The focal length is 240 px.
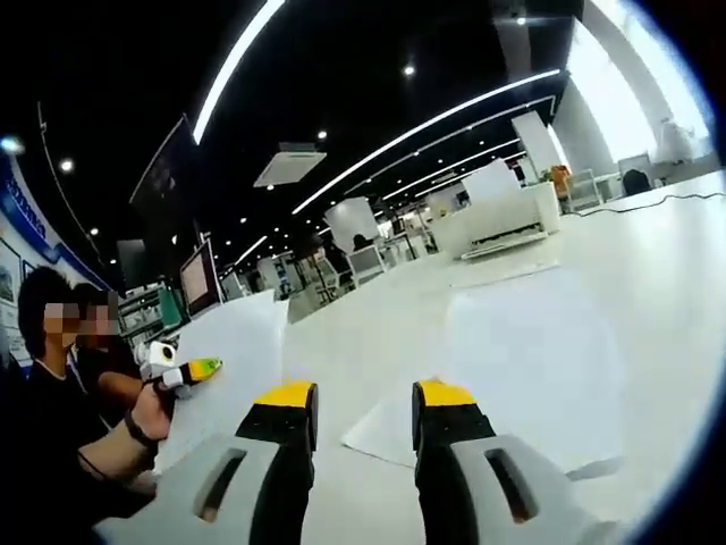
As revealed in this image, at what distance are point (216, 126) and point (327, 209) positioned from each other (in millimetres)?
3671

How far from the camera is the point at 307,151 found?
296.3cm

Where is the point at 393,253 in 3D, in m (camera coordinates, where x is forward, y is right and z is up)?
(3.574, 0.438, 0.331)

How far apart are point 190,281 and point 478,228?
1.10 metres

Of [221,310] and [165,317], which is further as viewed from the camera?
[165,317]

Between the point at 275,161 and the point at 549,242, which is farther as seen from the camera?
the point at 275,161

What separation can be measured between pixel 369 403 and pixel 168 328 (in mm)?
1535

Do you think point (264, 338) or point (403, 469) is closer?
point (403, 469)

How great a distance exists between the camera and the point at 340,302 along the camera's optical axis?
0.82 metres

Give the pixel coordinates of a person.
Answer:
(68, 386)

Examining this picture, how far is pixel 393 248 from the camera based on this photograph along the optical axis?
363.5 cm

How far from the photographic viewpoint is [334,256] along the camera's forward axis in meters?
3.70

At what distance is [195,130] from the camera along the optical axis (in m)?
1.47

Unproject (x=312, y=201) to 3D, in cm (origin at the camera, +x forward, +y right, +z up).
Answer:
(517.9, -116.5, 168.7)

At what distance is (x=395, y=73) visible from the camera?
220.6cm

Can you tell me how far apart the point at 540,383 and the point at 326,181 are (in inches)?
200.53

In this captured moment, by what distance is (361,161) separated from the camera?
4.17m

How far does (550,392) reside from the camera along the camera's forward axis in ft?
0.40

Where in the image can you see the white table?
[669,261]
